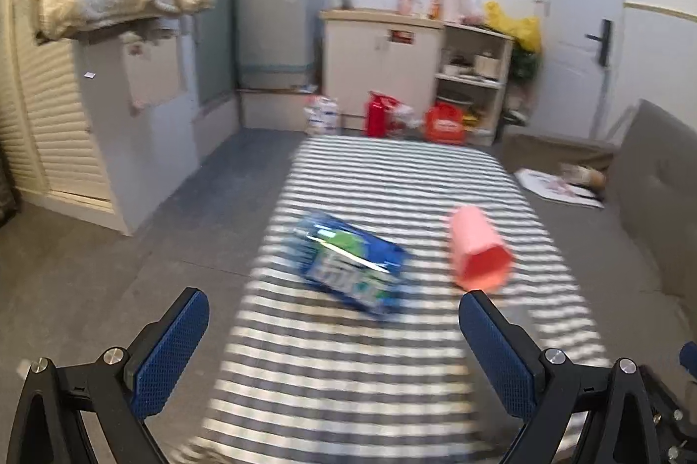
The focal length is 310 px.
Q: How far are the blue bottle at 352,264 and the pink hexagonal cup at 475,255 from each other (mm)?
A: 126 millimeters.
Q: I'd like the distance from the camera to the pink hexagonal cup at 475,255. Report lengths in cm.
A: 27.6 centimeters.
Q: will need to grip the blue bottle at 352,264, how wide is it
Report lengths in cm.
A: 6.4 centimeters.
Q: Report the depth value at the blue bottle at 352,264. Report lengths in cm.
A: 25.6 centimeters.
